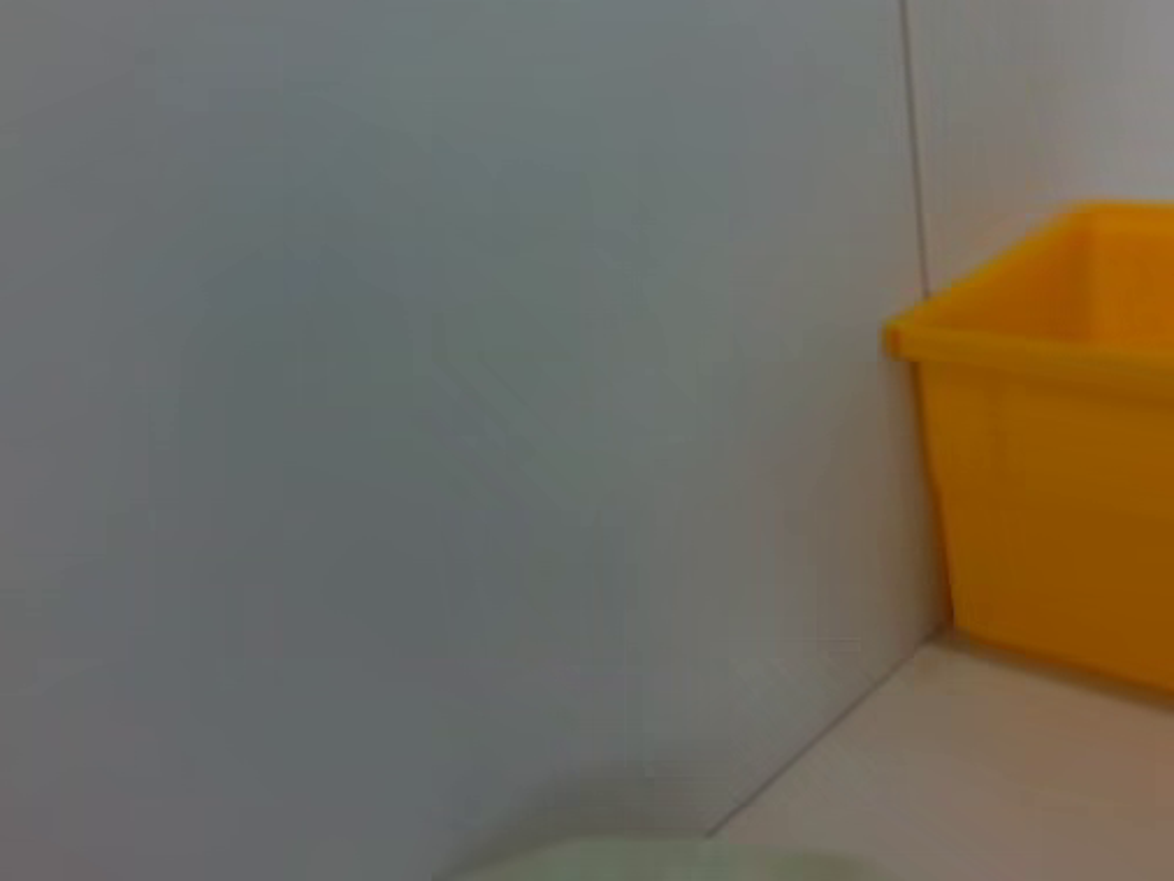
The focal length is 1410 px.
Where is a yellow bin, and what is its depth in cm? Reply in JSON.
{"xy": [1042, 358], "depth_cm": 41.5}
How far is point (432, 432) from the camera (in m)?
0.33
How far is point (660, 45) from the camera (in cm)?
36.6
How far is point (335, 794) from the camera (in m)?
0.32
